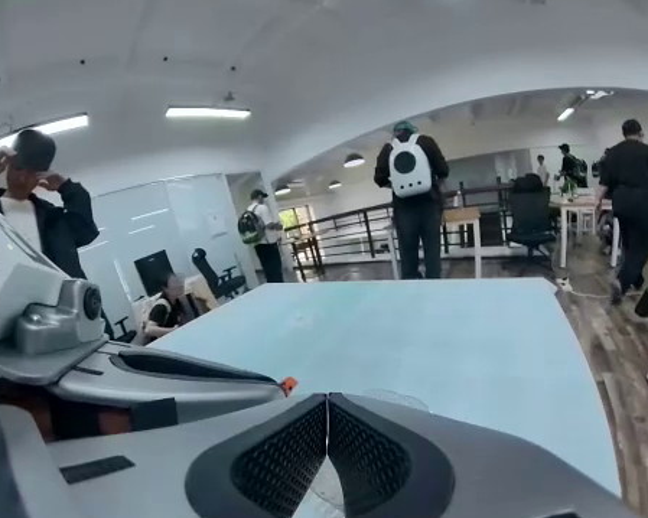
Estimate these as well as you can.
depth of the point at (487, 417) About 0.18 meters
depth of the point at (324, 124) About 3.32 meters
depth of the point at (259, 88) About 3.13 meters
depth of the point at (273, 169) About 4.25 meters
